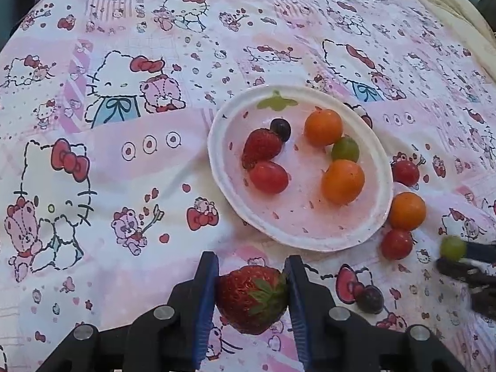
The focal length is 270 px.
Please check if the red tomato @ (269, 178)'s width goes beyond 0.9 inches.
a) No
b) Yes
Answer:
b) Yes
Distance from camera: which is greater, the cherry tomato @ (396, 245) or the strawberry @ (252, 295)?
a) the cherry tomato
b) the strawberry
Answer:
a) the cherry tomato
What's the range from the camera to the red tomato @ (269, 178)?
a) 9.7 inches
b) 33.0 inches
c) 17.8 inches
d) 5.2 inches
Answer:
a) 9.7 inches
